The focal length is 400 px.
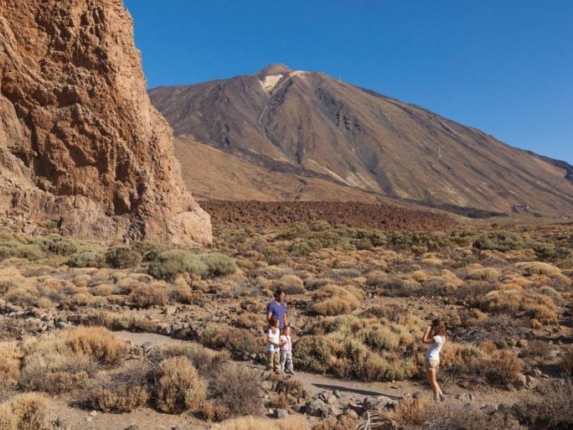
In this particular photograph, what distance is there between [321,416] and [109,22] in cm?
2385

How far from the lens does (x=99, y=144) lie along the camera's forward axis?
20582 millimetres

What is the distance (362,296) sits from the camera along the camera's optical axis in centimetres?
1256

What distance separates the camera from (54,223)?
1936 centimetres

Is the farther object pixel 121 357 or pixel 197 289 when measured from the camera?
pixel 197 289

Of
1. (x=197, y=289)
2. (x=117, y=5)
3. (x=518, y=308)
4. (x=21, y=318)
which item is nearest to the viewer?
(x=21, y=318)

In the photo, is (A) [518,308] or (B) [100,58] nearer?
(A) [518,308]

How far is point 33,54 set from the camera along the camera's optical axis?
68.0ft

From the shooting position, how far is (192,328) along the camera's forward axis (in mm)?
8398

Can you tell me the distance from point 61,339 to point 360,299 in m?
8.34

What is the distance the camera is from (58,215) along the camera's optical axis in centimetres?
1955

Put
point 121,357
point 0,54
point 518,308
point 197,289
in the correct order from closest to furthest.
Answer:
point 121,357, point 518,308, point 197,289, point 0,54

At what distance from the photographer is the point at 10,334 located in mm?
7217

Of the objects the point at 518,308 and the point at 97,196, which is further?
the point at 97,196

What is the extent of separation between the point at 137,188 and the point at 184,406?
17.9 meters

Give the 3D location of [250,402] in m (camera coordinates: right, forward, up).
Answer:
(-0.44, 4.79, -2.23)

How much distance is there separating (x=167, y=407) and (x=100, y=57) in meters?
21.6

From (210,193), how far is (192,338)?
5686 centimetres

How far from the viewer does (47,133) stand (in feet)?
65.6

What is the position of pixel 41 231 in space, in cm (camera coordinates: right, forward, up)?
(-1169, 1888, -80)

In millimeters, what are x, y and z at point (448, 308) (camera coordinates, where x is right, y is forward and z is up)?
(4486, 11309, -2601)

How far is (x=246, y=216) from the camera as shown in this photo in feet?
143

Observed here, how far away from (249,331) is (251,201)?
146 ft
